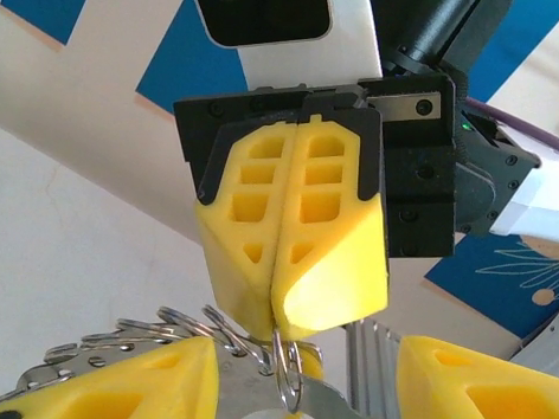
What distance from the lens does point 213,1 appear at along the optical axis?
0.139 m

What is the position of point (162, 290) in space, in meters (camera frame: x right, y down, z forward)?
(-0.148, 0.103, 0.604)

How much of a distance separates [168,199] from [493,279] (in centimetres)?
55.1

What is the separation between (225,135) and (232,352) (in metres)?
0.068

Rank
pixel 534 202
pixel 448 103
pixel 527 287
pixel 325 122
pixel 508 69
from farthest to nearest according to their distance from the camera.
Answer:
pixel 527 287 → pixel 508 69 → pixel 534 202 → pixel 448 103 → pixel 325 122

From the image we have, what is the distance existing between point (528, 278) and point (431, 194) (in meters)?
0.700

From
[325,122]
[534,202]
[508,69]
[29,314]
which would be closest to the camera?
[325,122]

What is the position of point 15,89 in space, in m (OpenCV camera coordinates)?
(-0.390, -0.179, 0.695)

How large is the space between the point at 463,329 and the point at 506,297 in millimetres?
96

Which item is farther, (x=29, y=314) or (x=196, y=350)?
(x=29, y=314)

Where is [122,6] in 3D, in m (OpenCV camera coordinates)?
(-0.212, -0.274, 0.621)

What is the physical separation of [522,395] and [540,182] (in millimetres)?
242

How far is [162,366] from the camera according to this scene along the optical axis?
81 mm

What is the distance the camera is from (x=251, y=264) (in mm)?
109

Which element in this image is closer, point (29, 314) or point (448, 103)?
point (448, 103)

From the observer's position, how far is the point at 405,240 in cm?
17.7

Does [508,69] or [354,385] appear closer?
[508,69]

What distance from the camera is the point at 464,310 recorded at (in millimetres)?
803

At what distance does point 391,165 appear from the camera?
167 millimetres

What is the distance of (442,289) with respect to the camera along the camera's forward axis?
787 millimetres

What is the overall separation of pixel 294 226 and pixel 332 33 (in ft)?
0.243

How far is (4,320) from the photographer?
1.517 feet

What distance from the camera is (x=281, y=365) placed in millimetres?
109
